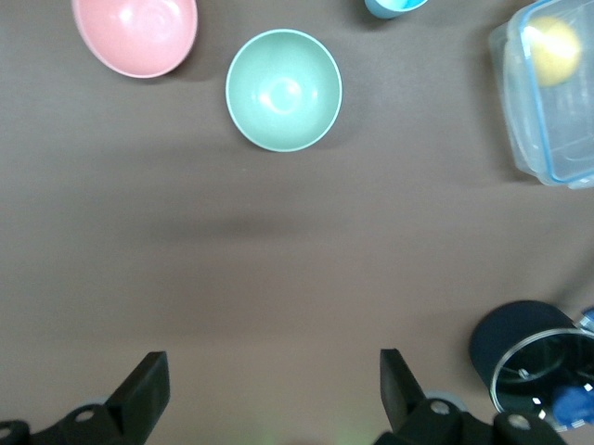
How much distance separates the camera from the spot at pixel (495, 304)?
55.6 centimetres
box visible?
yes
Where in the image can you see a green bowl?
(283, 90)
The spot at pixel (480, 247) is less than 90 centimetres from camera, true?
yes
Point to a pink bowl.
(136, 34)
